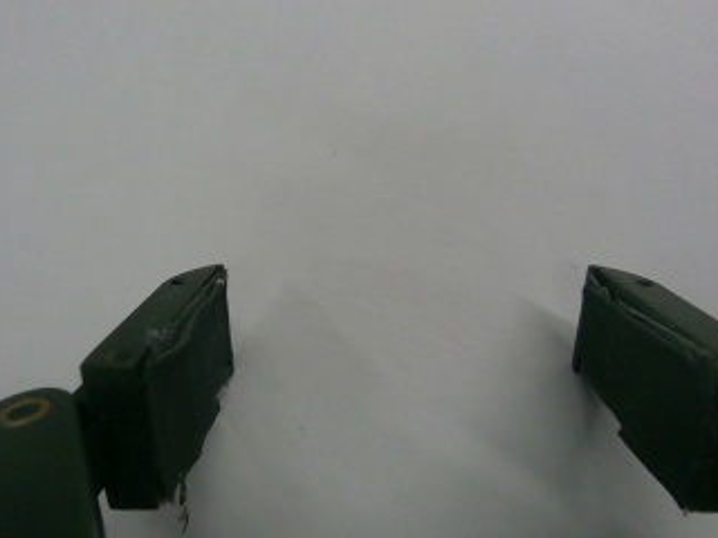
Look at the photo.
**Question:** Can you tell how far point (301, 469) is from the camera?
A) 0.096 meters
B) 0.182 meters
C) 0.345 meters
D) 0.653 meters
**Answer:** A

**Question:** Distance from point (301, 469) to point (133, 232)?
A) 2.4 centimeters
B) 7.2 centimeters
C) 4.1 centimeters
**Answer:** B

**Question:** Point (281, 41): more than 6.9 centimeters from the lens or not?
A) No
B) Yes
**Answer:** B

